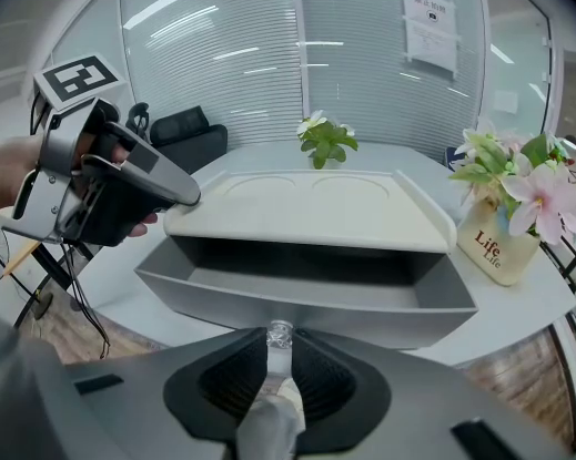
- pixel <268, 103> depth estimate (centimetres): 79.0
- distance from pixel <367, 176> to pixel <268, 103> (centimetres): 87.0
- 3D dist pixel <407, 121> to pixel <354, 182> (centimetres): 101.0
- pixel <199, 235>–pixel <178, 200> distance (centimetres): 4.6
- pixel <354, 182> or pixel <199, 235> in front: pixel <199, 235>
